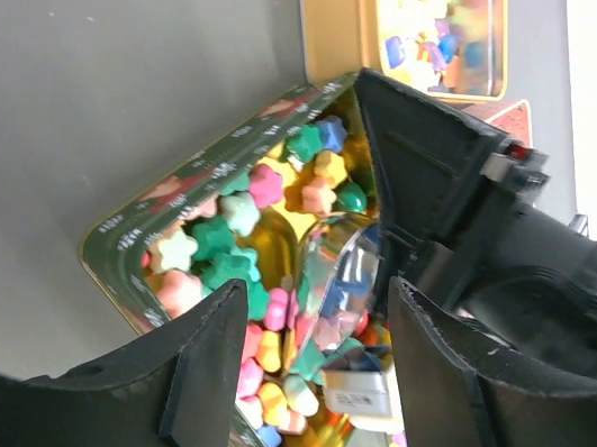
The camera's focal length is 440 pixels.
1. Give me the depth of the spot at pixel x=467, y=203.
It's roughly 0.183 meters from the lens.
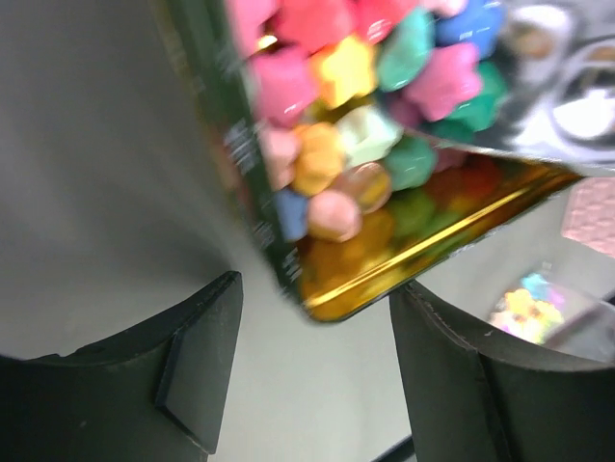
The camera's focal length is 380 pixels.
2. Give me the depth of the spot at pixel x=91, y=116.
It's roughly 0.103 meters from the lens.
